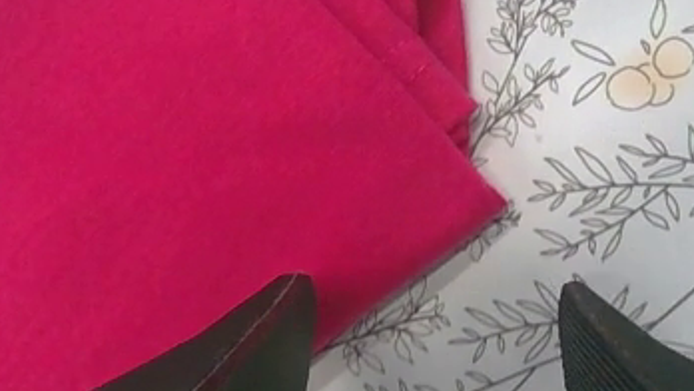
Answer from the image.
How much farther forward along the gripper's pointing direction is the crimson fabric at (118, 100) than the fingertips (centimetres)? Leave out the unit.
3.5
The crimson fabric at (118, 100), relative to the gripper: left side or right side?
left
